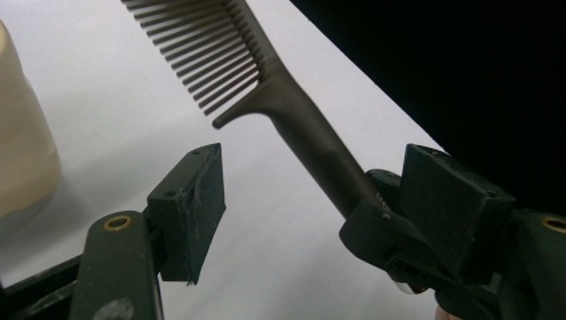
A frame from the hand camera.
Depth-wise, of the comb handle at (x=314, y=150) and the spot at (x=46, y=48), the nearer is the comb handle at (x=314, y=150).
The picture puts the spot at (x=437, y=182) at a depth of 0.083 m.
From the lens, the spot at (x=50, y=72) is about 0.211 m away.
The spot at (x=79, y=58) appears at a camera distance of 0.226 m.
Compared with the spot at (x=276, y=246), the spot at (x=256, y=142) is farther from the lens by 0.040 m.
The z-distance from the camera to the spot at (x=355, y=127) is 0.324 m.
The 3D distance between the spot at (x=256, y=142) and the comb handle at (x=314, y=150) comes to 0.152 m.
